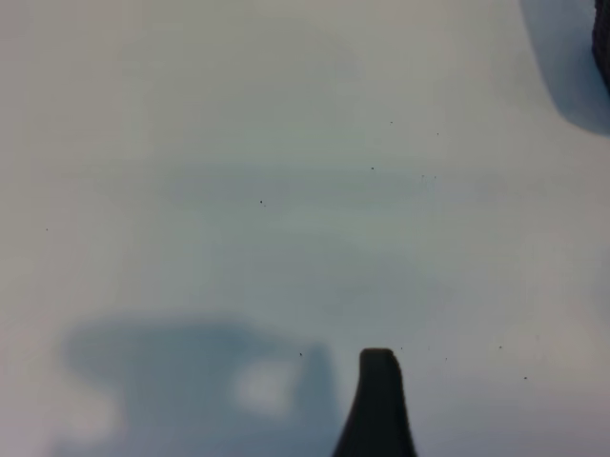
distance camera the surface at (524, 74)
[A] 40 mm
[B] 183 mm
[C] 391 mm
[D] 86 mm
C
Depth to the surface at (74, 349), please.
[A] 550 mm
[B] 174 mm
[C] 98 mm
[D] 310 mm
D
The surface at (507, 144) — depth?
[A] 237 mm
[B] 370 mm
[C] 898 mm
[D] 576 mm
B
